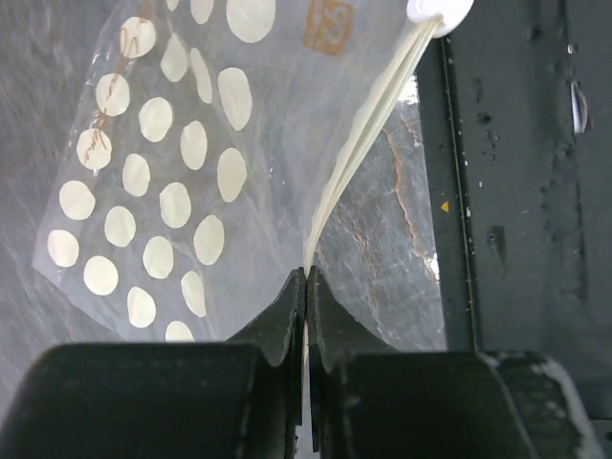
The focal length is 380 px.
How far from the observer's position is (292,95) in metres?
0.240

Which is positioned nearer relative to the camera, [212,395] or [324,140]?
[212,395]

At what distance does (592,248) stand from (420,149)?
11.4 centimetres

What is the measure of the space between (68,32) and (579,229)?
367 mm

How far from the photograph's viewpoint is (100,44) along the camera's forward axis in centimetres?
26.6

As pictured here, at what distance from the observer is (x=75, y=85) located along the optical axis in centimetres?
27.5

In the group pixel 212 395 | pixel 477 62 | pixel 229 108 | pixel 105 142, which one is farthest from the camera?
pixel 105 142

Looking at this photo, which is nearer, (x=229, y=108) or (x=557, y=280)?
(x=557, y=280)

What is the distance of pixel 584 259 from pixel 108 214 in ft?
1.049

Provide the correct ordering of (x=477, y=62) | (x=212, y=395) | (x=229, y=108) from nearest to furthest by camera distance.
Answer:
(x=212, y=395) < (x=477, y=62) < (x=229, y=108)

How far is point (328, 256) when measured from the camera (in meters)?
0.250

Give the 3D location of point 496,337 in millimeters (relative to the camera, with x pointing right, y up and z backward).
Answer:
(116, -66, -233)

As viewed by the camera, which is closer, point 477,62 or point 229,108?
point 477,62

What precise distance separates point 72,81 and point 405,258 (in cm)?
27.3

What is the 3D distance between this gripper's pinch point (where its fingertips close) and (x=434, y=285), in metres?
0.121

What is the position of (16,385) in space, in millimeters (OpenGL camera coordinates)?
(-259, -136, -326)

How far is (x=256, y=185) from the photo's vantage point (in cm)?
25.2

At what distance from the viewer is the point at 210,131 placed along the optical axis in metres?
0.254

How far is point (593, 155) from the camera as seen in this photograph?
0.680ft

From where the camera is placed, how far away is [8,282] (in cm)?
31.3

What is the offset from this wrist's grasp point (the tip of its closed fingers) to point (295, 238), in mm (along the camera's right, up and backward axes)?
(-9, 14, -99)

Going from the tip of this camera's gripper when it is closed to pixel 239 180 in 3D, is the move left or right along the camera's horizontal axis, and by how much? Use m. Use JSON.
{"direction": "left", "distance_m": 0.047}

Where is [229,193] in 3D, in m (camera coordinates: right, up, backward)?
(-0.056, 0.026, -0.257)

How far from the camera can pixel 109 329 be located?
11.65 inches

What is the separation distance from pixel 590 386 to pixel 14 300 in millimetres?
431

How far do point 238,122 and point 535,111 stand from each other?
180mm

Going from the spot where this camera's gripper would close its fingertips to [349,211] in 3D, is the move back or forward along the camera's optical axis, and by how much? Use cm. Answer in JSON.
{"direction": "forward", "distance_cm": 9.4}
